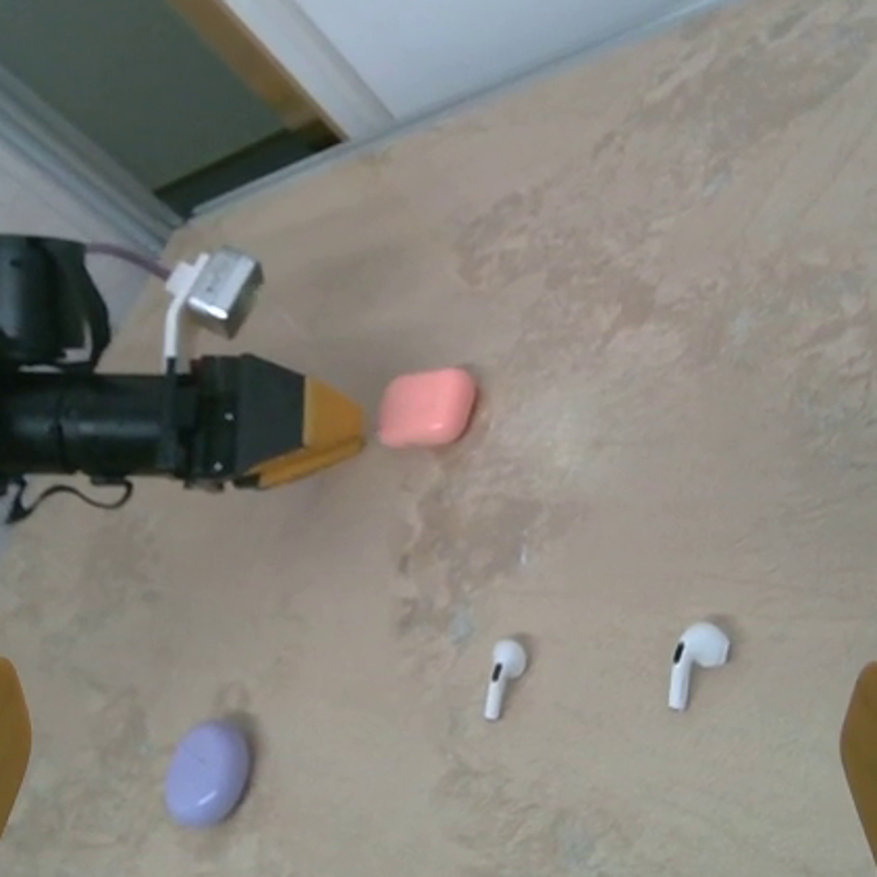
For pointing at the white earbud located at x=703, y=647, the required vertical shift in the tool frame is down.
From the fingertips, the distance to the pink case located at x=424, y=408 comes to 34.8 centimetres.
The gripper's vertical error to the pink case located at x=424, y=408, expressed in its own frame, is 12.0 centimetres down.
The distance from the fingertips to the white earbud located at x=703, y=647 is 22.2 centimetres.
